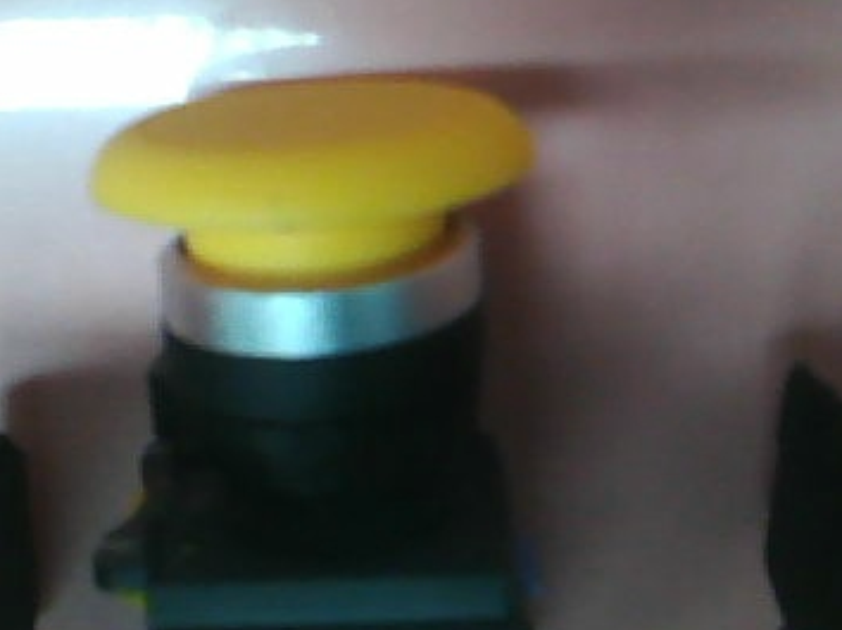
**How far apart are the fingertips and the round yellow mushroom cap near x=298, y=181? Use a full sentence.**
The Euclidean distance from the gripper fingertips to the round yellow mushroom cap near x=298, y=181 is 4.3 centimeters.

